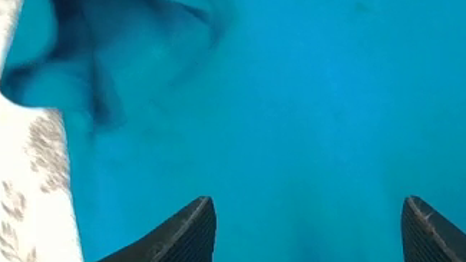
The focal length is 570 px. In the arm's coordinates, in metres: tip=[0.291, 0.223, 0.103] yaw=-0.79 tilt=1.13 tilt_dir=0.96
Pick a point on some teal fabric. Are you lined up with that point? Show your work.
Teal fabric: pixel (316, 6)
Spot straight below the gripper: (386, 230)
Offset right in the picture ~ -0.029 m
Offset up in the picture ~ 0.102 m
Picture right, in the arm's axes = (cos(yaw), sin(yaw)) = (cos(-0.79), sin(-0.79)) = (0.704, -0.710)
Picture up, in the arm's axes = (-sin(yaw), cos(yaw)) = (0.710, 0.704)
Move = offset right * picture right + offset up * picture up = -0.029 * (0.704, -0.710) + 0.102 * (0.710, 0.704) = (0.052, 0.092) m
Goal = tip + move = (0.291, 0.223) + (0.052, 0.092) = (0.343, 0.315) m
Length of the move = sqrt(0.052**2 + 0.092**2) = 0.106 m
Lined up (within 0.02 m)? 0.106 >= 0.02, so no
